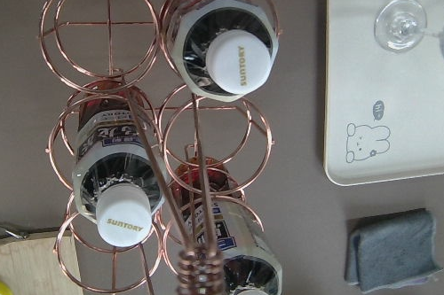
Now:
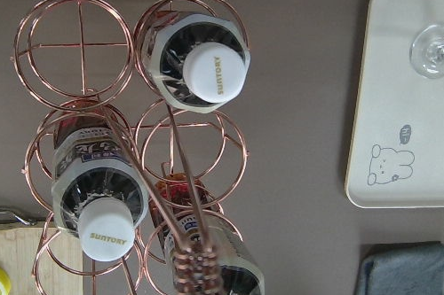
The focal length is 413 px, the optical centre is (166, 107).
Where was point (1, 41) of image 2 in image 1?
out of view
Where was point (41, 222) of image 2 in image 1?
[33, 234]
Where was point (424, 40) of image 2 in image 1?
[387, 16]
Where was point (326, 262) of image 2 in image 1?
[314, 241]
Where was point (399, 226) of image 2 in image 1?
[382, 198]
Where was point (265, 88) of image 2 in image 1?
hidden
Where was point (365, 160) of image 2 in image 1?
[341, 140]
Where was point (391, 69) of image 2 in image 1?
[357, 48]
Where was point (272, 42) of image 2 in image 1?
hidden
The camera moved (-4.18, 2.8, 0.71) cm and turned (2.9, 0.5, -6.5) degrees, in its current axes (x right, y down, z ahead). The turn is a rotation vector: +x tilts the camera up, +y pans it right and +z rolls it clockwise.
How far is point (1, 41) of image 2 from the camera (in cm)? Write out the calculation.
In image 1: out of view, so can't triangulate
Estimated depth ≈ 49.8 cm
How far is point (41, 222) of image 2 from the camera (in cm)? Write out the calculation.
In image 1: (33, 234)
Lens distortion: small
Without the rotation = (33, 234) rotated by (-2.9, -0.5, 6.5) degrees = (12, 241)
Disparity in x = 12 - 41 = -29 px
Pixels from centre = 12 - 166 = -154 px
Depth = (focal length × move right - pixels from centre × move ahead) / disparity = (413 × (-4.18) - (-154) × 0.71) / (-29) = (-1726.34 - (-109.34)) / (-29) = -1617 / (-29) = 55.8 cm
